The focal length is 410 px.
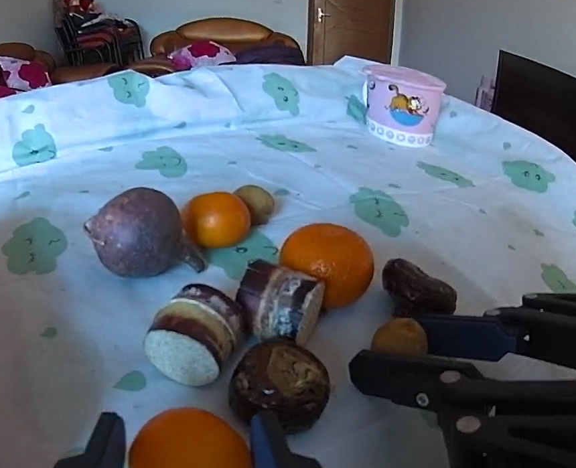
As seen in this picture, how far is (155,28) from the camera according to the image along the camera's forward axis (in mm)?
3719

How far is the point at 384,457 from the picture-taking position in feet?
0.44

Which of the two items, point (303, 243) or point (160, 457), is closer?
point (160, 457)

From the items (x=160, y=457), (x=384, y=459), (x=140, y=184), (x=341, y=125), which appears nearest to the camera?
(x=160, y=457)

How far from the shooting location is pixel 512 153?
44.5 cm

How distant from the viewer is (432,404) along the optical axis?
0.12 m

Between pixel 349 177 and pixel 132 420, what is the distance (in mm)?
275

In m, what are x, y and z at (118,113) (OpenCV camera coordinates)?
(-0.165, -0.131, 0.385)

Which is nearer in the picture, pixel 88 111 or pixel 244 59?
pixel 88 111

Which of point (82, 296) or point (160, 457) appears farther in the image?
point (82, 296)

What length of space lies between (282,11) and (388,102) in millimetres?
3935

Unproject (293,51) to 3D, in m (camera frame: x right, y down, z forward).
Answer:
(0.128, -1.652, 3.456)

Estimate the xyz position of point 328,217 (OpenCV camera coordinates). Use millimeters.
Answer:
(28, -12, 283)

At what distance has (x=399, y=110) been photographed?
455 millimetres

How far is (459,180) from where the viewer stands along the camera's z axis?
406 millimetres

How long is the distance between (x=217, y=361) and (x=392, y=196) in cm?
23.7

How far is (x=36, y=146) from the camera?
337 millimetres

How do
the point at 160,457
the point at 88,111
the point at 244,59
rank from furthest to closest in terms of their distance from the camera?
the point at 244,59
the point at 88,111
the point at 160,457

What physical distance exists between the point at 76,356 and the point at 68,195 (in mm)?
172

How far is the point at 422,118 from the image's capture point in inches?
18.10

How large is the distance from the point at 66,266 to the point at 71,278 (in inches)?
0.55

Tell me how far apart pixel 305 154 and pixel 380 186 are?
0.08 meters

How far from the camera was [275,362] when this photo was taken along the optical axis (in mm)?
140
